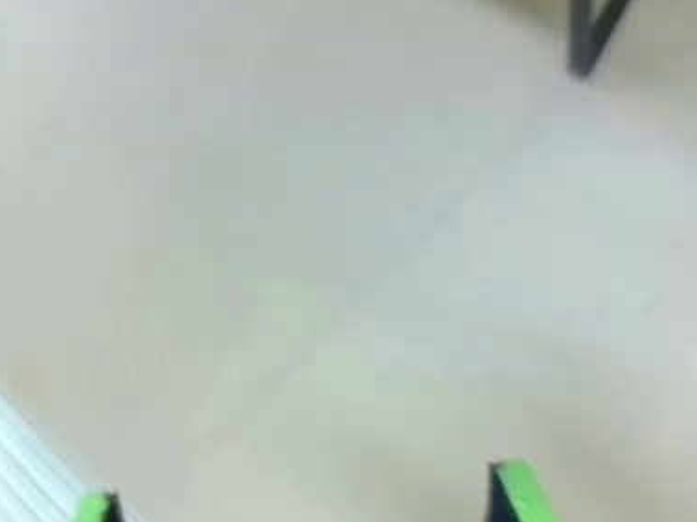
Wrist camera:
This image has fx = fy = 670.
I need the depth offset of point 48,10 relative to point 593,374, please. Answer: It's 0.121 m farther away.
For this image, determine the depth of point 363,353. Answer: 0.360 m from the camera.
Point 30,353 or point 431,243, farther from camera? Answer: Looks like point 30,353.
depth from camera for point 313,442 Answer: Point 313,442 sits about 0.364 m away.
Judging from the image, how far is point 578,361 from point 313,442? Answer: About 0.153 m apart.
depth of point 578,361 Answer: About 0.327 m.
